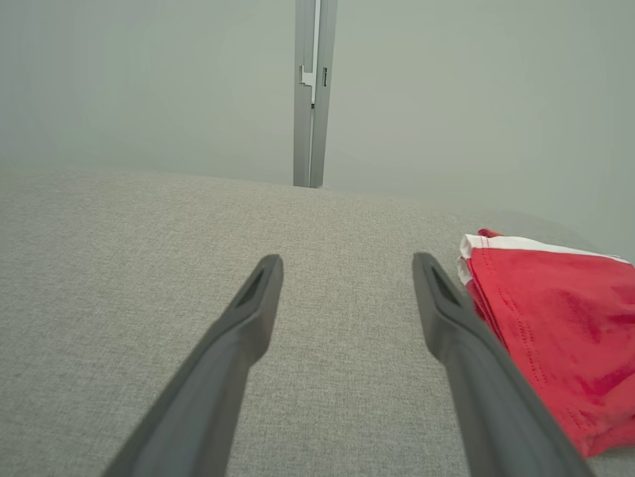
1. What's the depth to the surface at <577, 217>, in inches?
27.9
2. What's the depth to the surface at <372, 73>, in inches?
24.2
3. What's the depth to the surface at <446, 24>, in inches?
21.6
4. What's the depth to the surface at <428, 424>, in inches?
7.5
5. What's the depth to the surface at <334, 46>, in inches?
23.5
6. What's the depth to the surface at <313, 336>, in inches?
9.3
